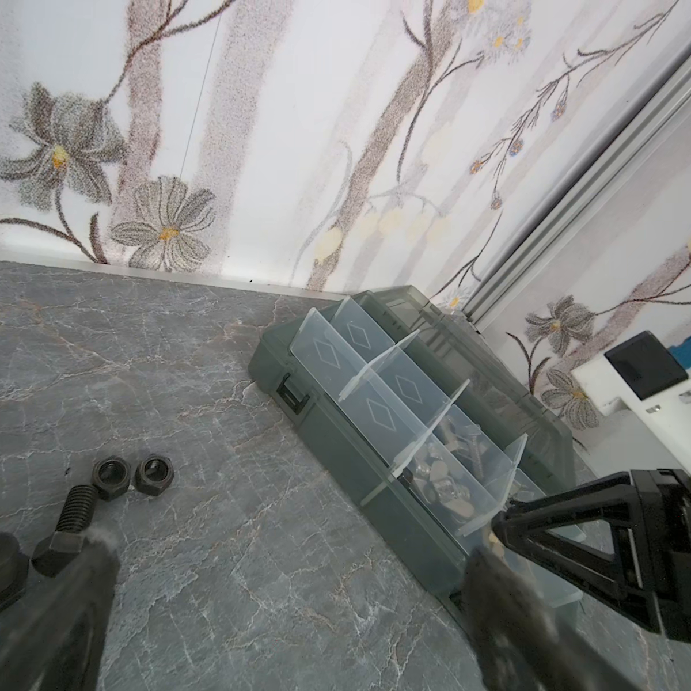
### Which side of the frame should the arm head for if it wants to avoid the black hex-head bolt @ [56, 550]: right or left?
right

### When packing items in order from the camera's right side to its left side, would the gripper be packed before the black hex-head bolt @ [56, 550]?
yes

